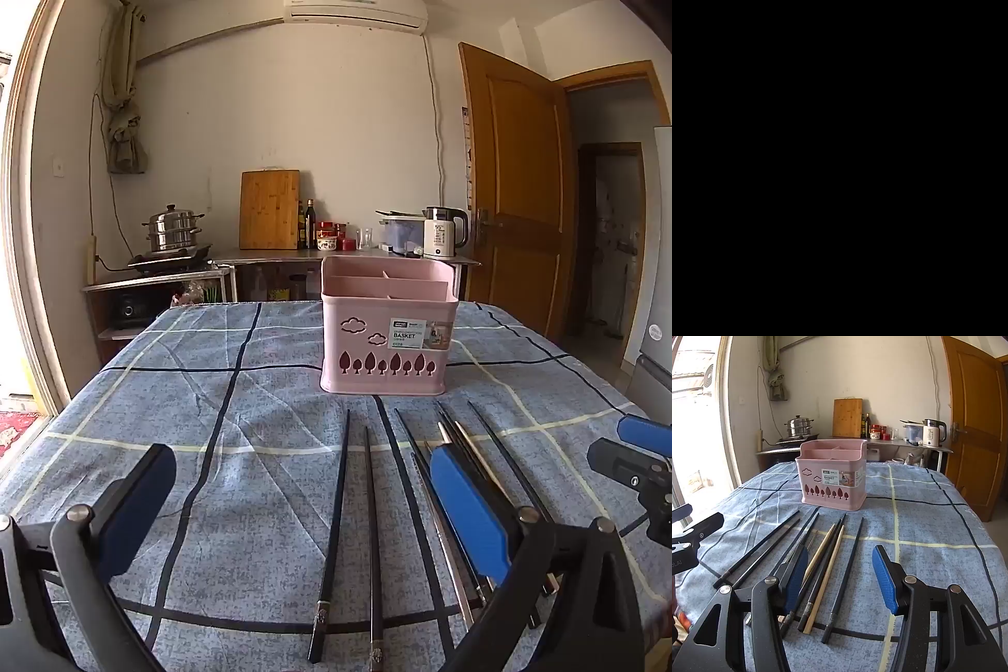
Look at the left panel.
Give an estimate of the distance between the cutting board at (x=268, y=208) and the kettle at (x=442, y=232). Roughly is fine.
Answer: about 34 inches
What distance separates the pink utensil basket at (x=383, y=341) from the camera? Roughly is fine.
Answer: about 13 inches
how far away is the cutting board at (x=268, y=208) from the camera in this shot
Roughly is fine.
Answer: about 61 inches
